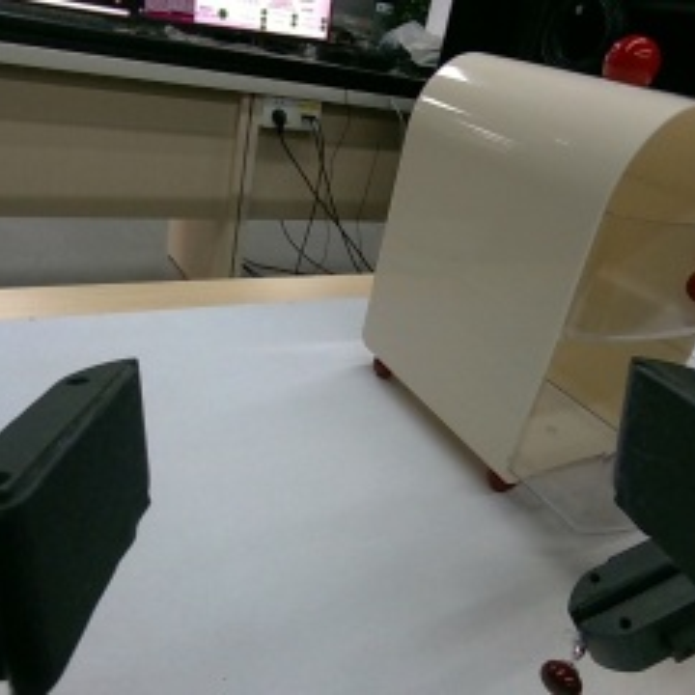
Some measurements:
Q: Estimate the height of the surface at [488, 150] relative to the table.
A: 17.4 cm.
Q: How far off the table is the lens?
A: 21.1 cm.
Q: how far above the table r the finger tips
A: 15.7 cm.
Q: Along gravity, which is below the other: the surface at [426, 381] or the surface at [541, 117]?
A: The surface at [426, 381].
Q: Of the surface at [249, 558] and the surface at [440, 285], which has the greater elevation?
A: The surface at [440, 285].
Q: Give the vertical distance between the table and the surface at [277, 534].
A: 0.0 cm.
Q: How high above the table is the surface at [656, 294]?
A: 13.2 cm.
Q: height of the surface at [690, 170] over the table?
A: 18.4 cm.
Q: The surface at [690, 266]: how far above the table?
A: 14.7 cm.
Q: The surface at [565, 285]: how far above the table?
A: 13.0 cm.
